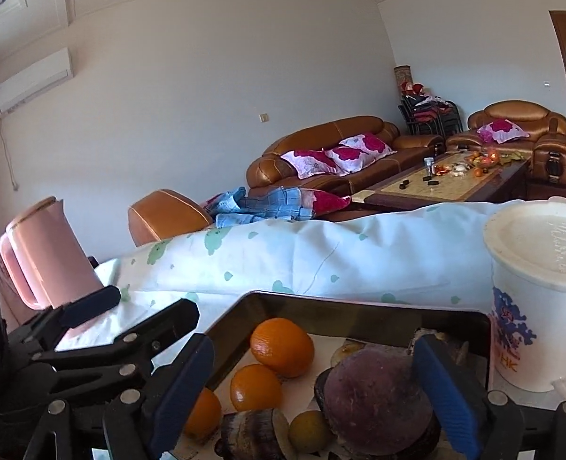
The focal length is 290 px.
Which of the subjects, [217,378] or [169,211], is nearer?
[217,378]

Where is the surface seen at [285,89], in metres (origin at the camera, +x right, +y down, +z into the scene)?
(-0.005, -1.574, 2.952)

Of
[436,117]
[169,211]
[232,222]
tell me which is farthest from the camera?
[436,117]

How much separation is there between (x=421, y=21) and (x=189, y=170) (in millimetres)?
3845

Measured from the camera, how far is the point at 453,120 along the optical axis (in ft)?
10.679

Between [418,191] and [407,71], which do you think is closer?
[418,191]

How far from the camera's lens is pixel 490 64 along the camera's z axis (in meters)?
2.595

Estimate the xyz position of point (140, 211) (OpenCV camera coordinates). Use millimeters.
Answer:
(-760, -111, 1409)

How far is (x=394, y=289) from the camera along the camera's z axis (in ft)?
0.764

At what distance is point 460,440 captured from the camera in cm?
5.3

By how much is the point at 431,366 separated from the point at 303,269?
8.35 inches

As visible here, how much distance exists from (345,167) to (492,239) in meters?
2.477

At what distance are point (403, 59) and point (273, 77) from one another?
7.640 feet

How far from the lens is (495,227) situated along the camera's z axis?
0.131m

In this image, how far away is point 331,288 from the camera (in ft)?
0.868

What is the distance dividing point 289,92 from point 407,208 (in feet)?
7.521

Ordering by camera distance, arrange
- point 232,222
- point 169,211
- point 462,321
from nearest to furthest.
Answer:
point 462,321 < point 232,222 < point 169,211

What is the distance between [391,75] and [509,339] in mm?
4642

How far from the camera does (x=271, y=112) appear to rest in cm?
290.8

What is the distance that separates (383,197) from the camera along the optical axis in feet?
4.858

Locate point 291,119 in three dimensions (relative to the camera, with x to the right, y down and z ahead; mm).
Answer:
(79, -1225, 3040)

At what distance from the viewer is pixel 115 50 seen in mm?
1990

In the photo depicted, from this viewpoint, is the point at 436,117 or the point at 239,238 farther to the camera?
the point at 436,117
